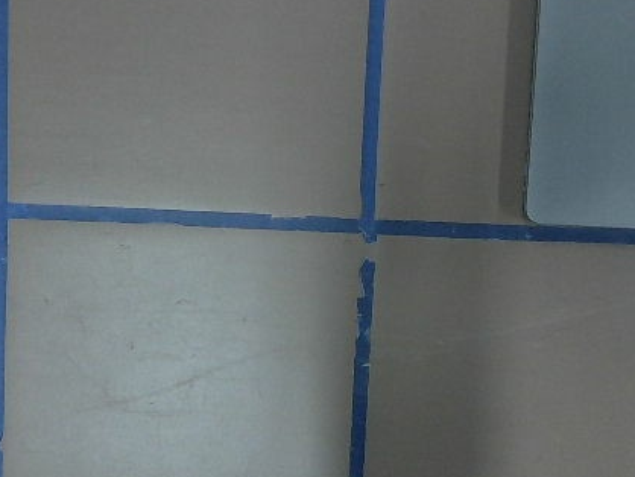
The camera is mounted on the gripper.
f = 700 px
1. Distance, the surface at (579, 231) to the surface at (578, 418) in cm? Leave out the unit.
12.3
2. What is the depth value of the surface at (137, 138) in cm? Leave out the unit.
45.3
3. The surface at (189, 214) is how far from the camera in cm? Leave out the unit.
45.6
